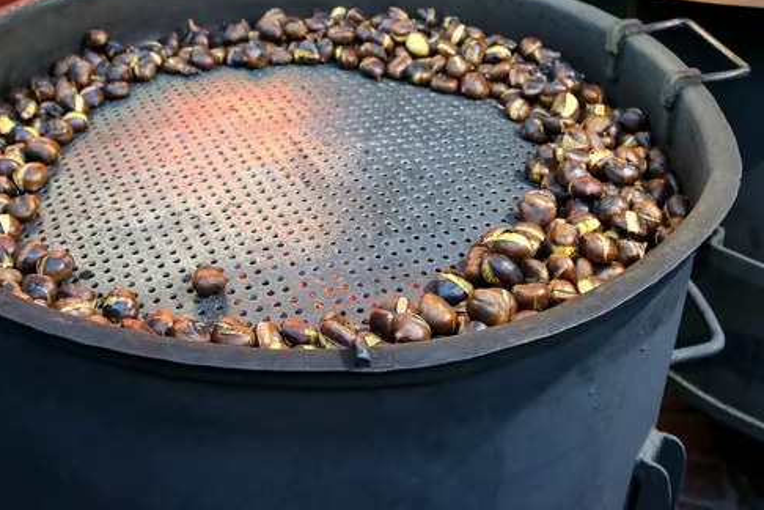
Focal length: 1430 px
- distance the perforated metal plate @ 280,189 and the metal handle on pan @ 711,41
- 1.3 ft
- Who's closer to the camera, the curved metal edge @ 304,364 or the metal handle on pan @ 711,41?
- the curved metal edge
